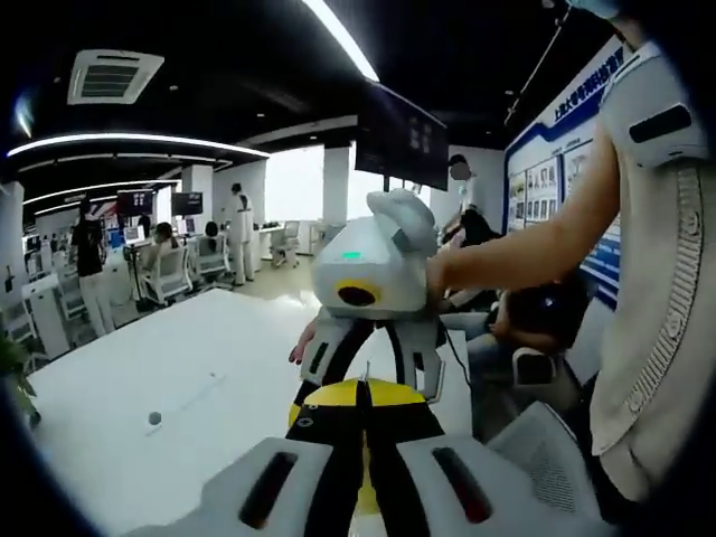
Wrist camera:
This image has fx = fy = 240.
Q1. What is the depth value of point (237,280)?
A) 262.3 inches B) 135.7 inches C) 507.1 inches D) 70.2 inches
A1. B)

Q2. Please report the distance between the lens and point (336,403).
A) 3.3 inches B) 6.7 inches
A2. A)

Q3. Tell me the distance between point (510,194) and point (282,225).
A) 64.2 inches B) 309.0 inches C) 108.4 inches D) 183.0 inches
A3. D)

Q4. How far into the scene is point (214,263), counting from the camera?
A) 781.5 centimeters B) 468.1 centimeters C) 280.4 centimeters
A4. C)

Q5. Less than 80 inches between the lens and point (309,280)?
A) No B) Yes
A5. A)

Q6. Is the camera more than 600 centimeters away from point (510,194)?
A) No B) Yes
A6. A)

